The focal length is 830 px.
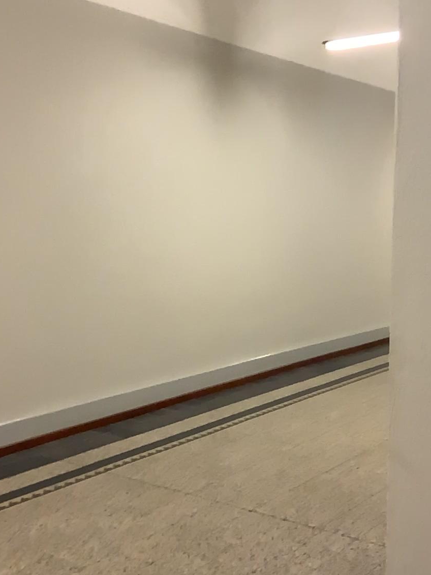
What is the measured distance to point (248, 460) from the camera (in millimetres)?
5047

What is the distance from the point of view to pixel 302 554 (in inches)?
147

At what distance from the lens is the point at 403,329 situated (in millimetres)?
1535

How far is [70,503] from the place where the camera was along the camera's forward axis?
4.31 metres

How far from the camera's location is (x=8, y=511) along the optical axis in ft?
13.7

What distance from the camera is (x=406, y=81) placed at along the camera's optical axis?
5.00 feet

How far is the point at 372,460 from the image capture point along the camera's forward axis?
5042 mm

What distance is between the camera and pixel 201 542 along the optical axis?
385cm

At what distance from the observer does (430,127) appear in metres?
1.49

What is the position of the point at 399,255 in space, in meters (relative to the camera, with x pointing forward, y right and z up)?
(1.55, 0.34, 0.06)
